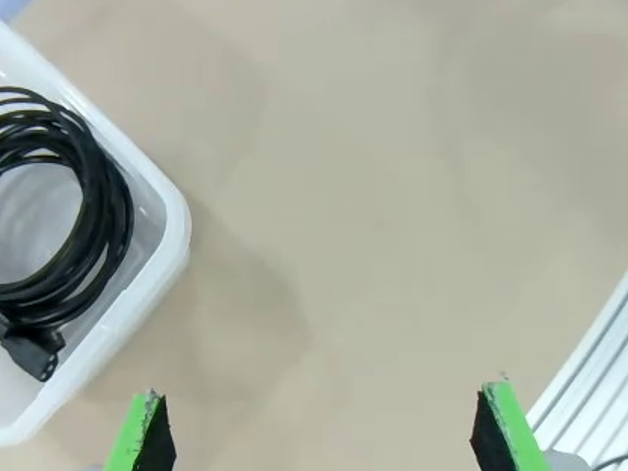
Prompt: The point at (411, 449) and the point at (24, 302): distance? Answer in cm.
Response: ~30.2 cm

Prompt: What's the distance from my viewpoint to the point at (394, 344)? Answer in cm.
Response: ~40.5 cm

Prompt: How much distance separates the camera from the point at (24, 302)? Answer in cm.
Response: ~34.0 cm

Prompt: Which is nearest the camera out of the point at (132, 465) and the point at (411, 449)?
Response: the point at (132, 465)

Prompt: Given 20 cm, is the point at (444, 222) nearer the camera than that?
Response: nope

Prompt: Camera distance of the point at (545, 292)? Answer in cm.
Response: ~41.3 cm

Prompt: Range to the point at (390, 95)? Answer in cm.
Response: ~44.5 cm

Prompt: Measure the point at (132, 465) to the point at (545, 292), straight line. Answer in cm.
Response: ~38.2 cm

